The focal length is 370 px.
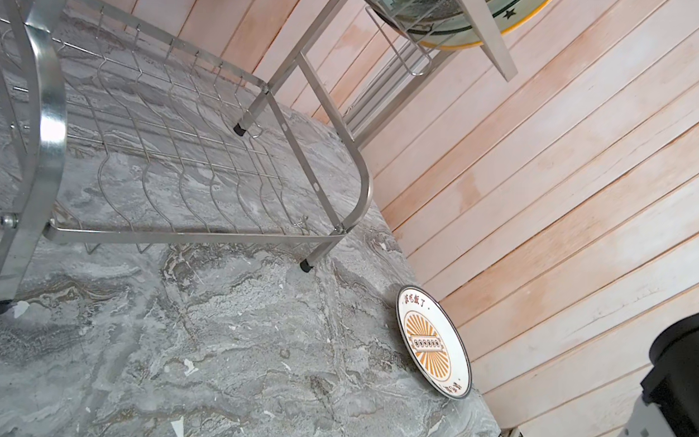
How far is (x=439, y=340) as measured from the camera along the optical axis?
63.5 cm

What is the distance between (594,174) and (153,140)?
2.243 feet

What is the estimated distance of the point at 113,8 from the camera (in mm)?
396

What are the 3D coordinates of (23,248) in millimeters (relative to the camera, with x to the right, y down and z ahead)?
(-183, 17, 229)

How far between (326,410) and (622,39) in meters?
0.735

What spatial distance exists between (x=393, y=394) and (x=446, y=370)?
0.156m

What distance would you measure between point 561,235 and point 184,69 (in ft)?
2.202

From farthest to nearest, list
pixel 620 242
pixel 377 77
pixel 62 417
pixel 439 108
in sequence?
pixel 377 77
pixel 439 108
pixel 620 242
pixel 62 417

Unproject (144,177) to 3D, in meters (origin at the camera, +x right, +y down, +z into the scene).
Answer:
(-0.204, -0.036, 0.403)

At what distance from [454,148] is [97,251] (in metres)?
0.646

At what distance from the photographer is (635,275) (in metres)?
0.599

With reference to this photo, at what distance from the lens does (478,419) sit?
1.926 feet

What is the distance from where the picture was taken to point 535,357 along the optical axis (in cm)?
66.9

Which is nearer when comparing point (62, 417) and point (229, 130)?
point (62, 417)

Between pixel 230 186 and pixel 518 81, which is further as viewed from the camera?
pixel 518 81

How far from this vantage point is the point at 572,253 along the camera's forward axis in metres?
0.652

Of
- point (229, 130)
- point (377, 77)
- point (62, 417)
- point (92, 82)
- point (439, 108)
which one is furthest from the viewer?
point (377, 77)

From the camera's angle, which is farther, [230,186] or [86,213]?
[230,186]

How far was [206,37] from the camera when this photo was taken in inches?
23.97

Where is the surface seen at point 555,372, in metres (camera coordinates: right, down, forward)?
(0.387, 0.270, 0.650)

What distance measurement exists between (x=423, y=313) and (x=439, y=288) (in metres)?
0.145

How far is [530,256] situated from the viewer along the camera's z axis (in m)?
0.689

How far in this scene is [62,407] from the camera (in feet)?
0.812
